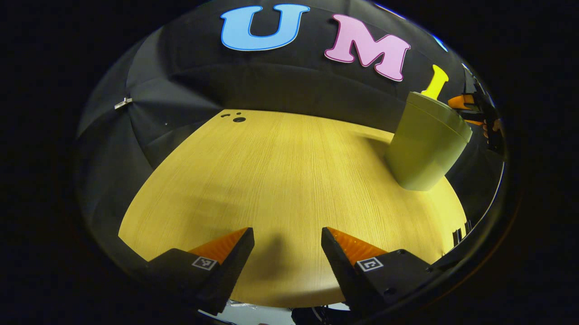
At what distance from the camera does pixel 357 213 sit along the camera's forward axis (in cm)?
26.3

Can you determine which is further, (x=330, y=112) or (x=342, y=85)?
(x=330, y=112)

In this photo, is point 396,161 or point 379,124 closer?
point 396,161

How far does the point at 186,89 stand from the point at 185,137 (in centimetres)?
28.7

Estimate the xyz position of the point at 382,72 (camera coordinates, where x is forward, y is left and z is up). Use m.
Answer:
(0.372, -0.357, 0.423)

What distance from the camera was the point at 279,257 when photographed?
7.21 inches

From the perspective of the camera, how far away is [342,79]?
45.3cm

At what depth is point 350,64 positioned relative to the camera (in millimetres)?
389

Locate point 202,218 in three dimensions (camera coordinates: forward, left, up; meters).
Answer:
(0.214, 0.163, -0.108)

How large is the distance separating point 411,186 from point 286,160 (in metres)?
0.37

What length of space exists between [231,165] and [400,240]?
439 millimetres

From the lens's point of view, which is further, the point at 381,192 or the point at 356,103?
the point at 356,103

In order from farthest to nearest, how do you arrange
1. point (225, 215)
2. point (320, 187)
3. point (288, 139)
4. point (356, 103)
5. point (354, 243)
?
point (356, 103) > point (288, 139) > point (320, 187) > point (225, 215) > point (354, 243)

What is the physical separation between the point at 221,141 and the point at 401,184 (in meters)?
0.56

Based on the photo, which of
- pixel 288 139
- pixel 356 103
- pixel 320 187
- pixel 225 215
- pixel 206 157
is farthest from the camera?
pixel 356 103

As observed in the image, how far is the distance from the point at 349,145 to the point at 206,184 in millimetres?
453

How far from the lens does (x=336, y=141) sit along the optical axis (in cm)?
49.1

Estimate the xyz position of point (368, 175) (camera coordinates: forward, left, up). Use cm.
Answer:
(36.3, -20.8, -2.9)

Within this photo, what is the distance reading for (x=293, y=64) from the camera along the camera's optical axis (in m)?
0.42

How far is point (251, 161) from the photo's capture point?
14.07 inches

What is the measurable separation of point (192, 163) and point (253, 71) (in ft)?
1.48

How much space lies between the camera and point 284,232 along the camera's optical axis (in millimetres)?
221

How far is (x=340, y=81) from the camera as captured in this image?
1.514 ft
